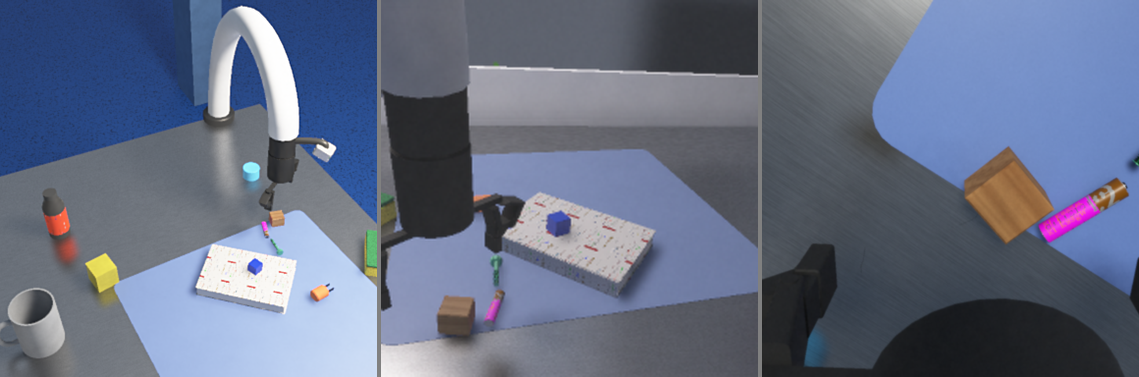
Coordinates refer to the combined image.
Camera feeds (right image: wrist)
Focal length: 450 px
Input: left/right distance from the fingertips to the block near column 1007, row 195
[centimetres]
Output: Right: 1 centimetre
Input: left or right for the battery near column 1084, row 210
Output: Right
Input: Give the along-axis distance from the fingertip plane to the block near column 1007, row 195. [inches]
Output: 2 inches
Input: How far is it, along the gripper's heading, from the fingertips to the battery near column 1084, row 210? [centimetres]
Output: 6 centimetres
